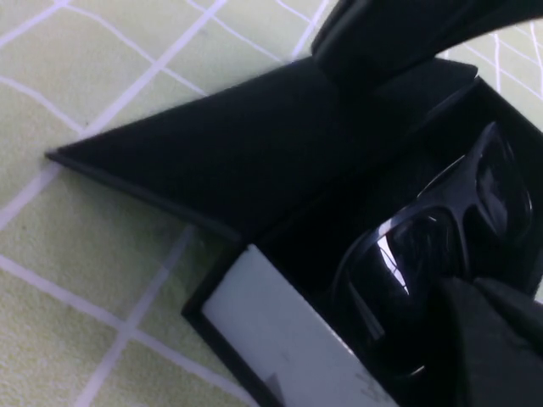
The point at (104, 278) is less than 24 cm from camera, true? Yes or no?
yes
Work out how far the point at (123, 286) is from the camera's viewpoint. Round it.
13 cm
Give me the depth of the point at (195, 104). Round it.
18 cm
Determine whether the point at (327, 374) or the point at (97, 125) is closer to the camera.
the point at (327, 374)
